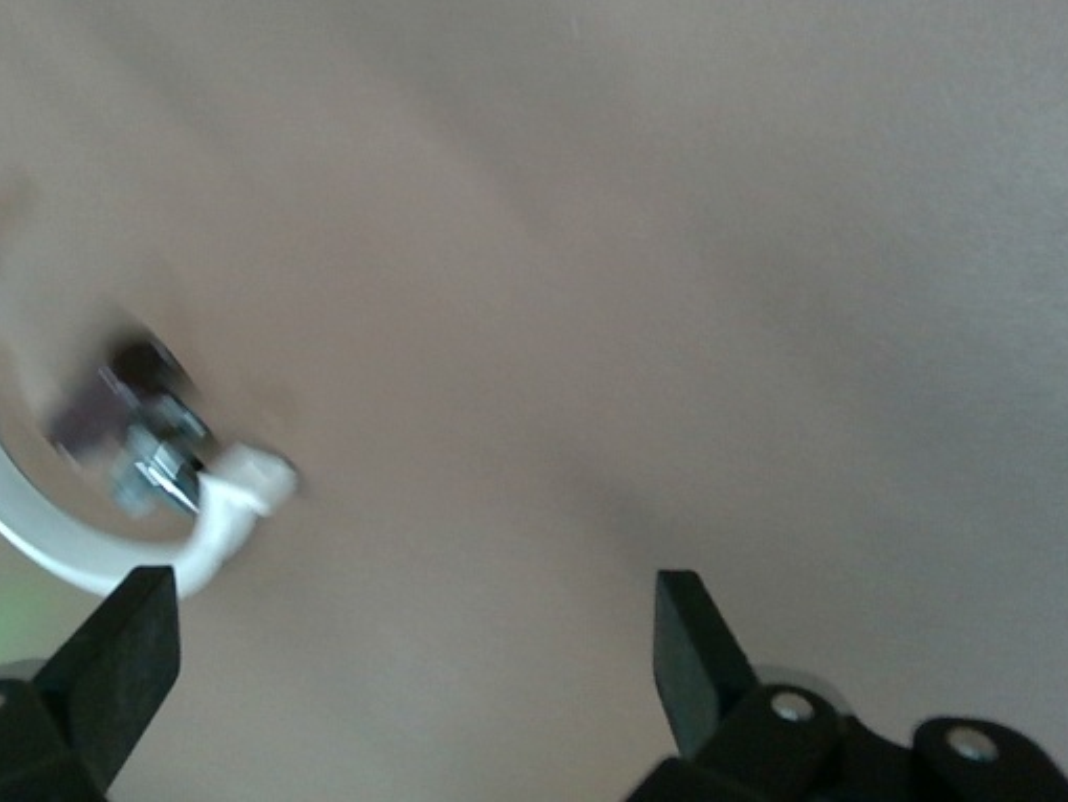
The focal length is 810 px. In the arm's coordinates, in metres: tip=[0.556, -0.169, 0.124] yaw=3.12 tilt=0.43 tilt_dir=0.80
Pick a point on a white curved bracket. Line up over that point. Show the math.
White curved bracket: at (21, 499)
Where the gripper would land: (550, 345)
Gap right in the image ≈ -0.261 m
Gap up in the image ≈ -0.114 m
Image right, in the arm's axes = (cos(yaw), sin(yaw)) = (cos(3.12), sin(3.12)) = (-1.000, 0.022)
Image up, in the arm's axes = (-sin(yaw), cos(yaw)) = (-0.022, -1.000)
Move = gap right × image right + gap up × image up = -0.261 × (-1.000, 0.022) + (-0.114) × (-0.022, -1.000) = (0.264, 0.108) m
New position = tip + move = (0.556, -0.169) + (0.264, 0.108) = (0.820, -0.061) m
Distance to move = √(0.264² + 0.108²) = 0.285 m
Lined up before the move (within 0.02 m)? 0.285 ≥ 0.02, so no
